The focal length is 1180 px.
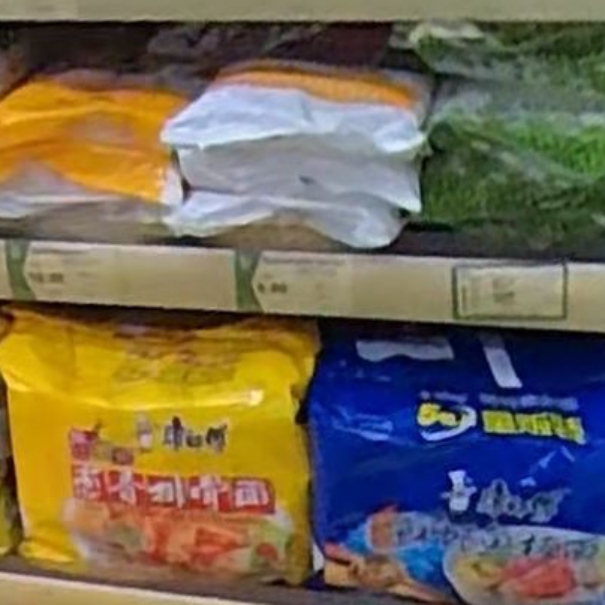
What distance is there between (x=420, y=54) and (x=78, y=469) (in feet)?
1.087

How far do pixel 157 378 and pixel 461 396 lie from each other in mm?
187

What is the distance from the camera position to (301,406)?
0.719m

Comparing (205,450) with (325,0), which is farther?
(205,450)

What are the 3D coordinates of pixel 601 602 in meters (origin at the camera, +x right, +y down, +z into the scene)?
(0.183, 0.184, 0.734)

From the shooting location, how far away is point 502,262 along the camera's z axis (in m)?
0.678

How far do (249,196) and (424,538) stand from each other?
23.1 centimetres

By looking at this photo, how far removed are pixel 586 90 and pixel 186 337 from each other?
0.290 meters

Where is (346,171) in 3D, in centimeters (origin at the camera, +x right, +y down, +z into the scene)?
(2.3, -7.0, 63.7)

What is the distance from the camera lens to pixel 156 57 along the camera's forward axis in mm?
709

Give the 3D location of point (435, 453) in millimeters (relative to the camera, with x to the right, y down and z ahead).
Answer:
(76, 87, 687)

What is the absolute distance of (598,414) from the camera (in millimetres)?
703

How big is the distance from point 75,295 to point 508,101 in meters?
0.283

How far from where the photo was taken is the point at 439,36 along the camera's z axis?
0.619 meters

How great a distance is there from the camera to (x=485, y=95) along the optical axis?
2.157 feet

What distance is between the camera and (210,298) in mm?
716

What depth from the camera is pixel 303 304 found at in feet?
2.321

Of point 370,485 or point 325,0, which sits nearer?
point 325,0

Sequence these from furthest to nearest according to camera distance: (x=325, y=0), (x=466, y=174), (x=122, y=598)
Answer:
1. (x=122, y=598)
2. (x=466, y=174)
3. (x=325, y=0)

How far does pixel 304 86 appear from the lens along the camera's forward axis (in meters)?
0.635

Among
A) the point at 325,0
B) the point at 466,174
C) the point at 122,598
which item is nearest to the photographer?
the point at 325,0

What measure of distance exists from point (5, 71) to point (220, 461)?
26.5 cm

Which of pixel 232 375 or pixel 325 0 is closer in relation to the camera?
pixel 325 0
